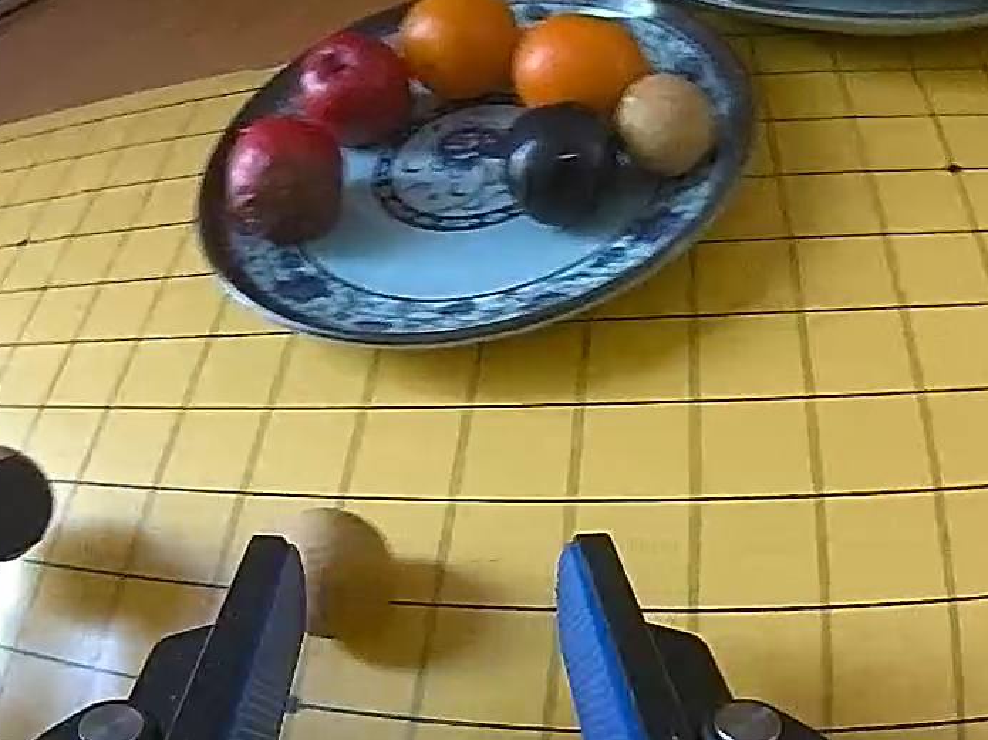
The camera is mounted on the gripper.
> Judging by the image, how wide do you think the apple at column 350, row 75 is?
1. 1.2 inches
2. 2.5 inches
1
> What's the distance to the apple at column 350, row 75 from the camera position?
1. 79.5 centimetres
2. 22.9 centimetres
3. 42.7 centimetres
2
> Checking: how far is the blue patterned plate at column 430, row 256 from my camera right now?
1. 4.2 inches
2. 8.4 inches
2
